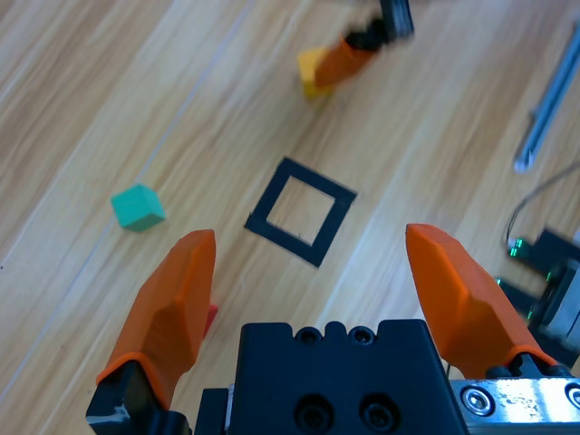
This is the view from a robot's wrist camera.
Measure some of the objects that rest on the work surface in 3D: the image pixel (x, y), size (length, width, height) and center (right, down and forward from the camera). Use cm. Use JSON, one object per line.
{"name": "green cube", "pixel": [138, 208], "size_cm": [4.8, 4.4, 4.0], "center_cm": [-17.7, -0.8, 42.7]}

